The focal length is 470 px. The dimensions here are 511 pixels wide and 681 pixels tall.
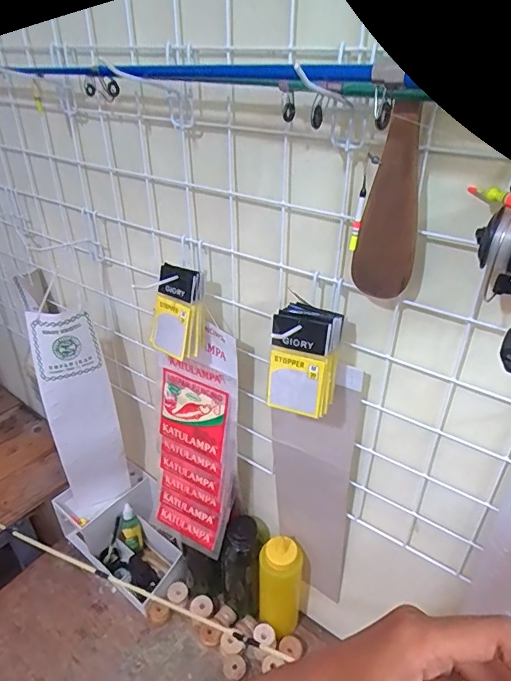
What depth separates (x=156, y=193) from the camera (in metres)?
0.53

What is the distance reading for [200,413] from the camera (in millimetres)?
580

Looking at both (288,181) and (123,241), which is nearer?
(288,181)

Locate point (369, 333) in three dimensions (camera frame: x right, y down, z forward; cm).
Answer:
(10.6, -0.7, 43.4)

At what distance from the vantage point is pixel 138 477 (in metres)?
0.87

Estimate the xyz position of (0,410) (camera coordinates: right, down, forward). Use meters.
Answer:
(-0.560, 0.154, 1.024)

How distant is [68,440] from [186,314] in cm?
33.6

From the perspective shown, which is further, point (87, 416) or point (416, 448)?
point (87, 416)

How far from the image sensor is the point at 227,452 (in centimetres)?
59.0

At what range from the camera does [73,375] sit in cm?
64.2

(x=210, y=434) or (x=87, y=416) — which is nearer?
(x=210, y=434)

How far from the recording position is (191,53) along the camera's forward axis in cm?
41.5

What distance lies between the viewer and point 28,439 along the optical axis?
93.6cm

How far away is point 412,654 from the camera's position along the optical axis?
22.3 centimetres

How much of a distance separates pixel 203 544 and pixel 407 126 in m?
0.57

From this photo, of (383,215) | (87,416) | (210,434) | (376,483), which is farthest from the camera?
(87,416)

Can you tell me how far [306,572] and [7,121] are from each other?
0.79 metres

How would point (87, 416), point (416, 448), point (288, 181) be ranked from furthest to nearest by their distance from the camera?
point (87, 416) → point (416, 448) → point (288, 181)

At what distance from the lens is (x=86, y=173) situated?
58.4 centimetres

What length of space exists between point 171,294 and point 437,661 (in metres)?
0.39

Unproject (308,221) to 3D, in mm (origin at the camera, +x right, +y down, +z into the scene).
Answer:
(49, -108, 426)

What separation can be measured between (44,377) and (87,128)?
32.4 centimetres

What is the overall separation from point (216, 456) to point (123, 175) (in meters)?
0.36
